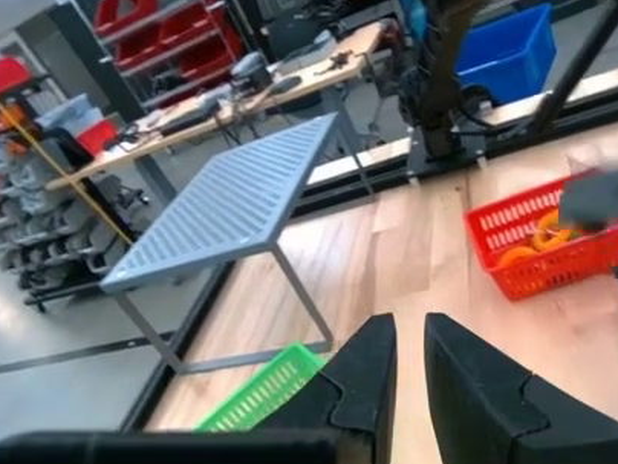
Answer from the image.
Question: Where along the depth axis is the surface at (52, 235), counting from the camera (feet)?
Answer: 9.6 feet

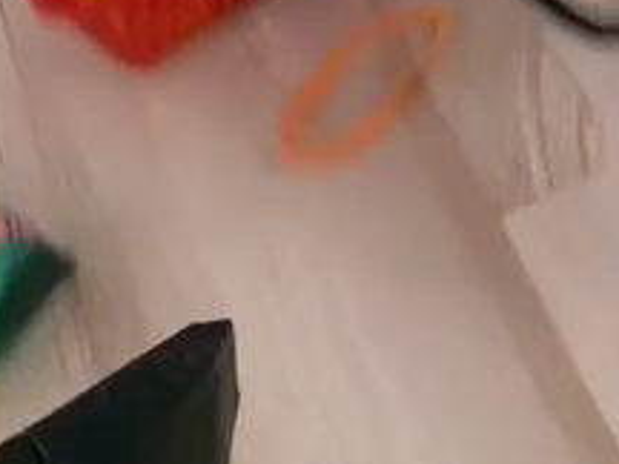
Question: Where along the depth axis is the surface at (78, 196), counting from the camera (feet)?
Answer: 1.1 feet

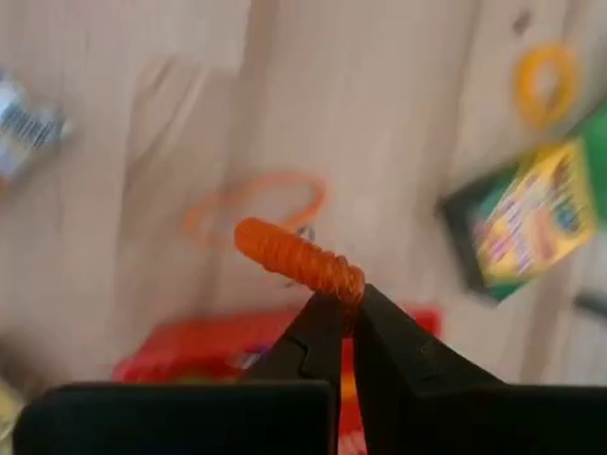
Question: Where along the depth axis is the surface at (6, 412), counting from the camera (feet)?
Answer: 0.6 feet

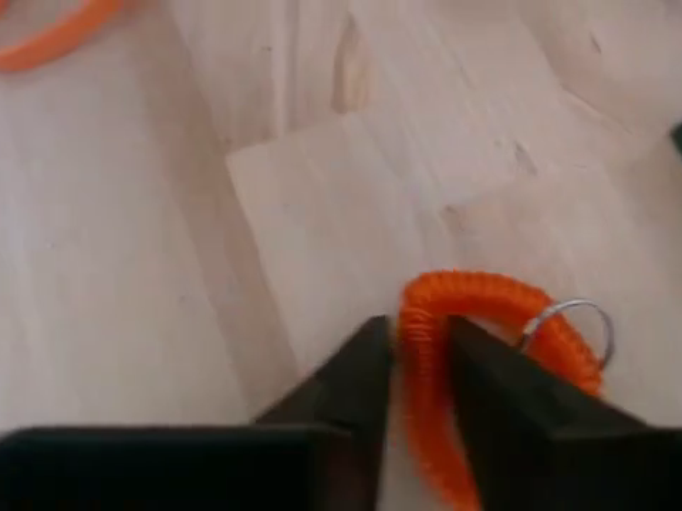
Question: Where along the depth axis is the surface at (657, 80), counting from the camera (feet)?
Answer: 0.3 feet

